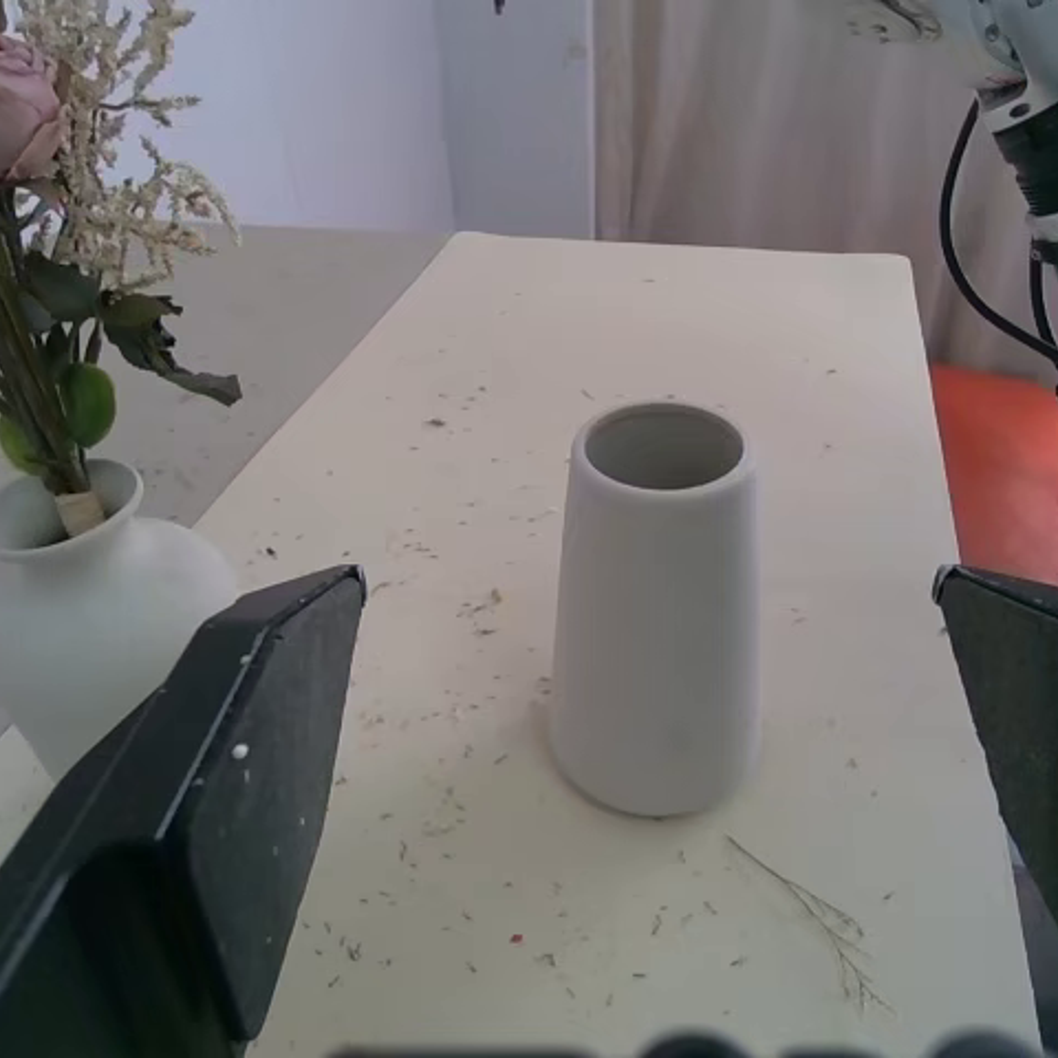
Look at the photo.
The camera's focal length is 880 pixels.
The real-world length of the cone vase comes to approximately 14.4 centimetres.
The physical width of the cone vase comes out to 6.3 centimetres.
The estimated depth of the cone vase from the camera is 26.1 centimetres.
